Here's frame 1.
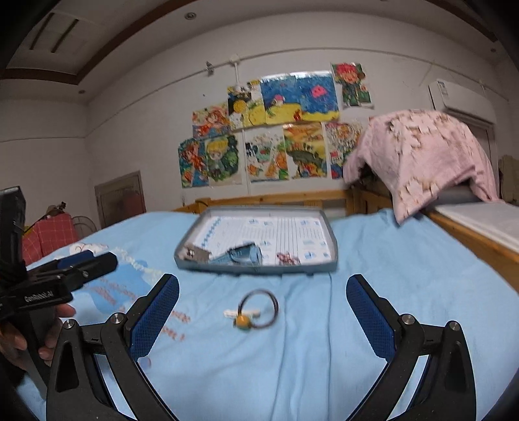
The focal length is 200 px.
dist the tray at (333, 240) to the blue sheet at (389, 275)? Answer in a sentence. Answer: The tray at (333, 240) and the blue sheet at (389, 275) are 184 millimetres apart.
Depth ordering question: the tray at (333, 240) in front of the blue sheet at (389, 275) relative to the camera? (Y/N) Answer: N
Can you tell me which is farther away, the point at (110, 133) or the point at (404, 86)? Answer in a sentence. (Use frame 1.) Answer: Measured from the camera, the farther of the point at (110, 133) and the point at (404, 86) is the point at (110, 133).
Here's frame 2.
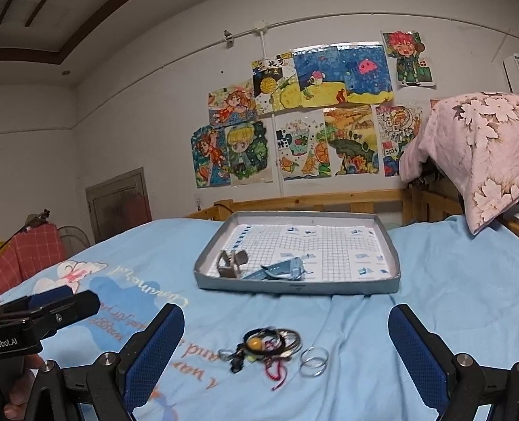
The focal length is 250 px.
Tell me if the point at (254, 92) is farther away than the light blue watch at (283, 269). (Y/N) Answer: Y
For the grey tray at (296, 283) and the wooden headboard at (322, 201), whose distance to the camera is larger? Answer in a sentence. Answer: Of the grey tray at (296, 283) and the wooden headboard at (322, 201), the one sitting further away is the wooden headboard.
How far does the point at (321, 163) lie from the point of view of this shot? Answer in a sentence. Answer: The camera is separated from the point at (321, 163) by 1252 millimetres.
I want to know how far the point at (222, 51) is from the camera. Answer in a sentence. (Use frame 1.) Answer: As far as I can tell, the point at (222, 51) is 1133 millimetres from the camera.
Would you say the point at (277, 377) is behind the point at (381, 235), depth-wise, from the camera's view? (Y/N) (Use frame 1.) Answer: N
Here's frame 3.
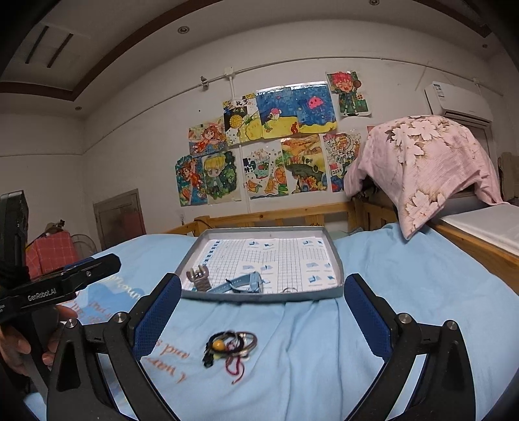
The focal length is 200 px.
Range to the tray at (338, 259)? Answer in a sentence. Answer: The tray at (338, 259) lies at roughly 405 millimetres from the camera.
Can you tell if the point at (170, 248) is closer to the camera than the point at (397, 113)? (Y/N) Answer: Y
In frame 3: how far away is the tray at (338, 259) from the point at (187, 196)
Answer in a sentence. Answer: A straight line from the point at (187, 196) to the tray at (338, 259) would be 1274 millimetres long.
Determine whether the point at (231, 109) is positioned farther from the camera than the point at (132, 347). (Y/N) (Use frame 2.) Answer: Y
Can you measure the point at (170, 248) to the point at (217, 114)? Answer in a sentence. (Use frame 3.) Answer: A straight line from the point at (170, 248) to the point at (217, 114) would be 1119 millimetres long.
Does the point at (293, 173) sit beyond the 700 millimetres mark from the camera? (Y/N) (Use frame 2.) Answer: Y
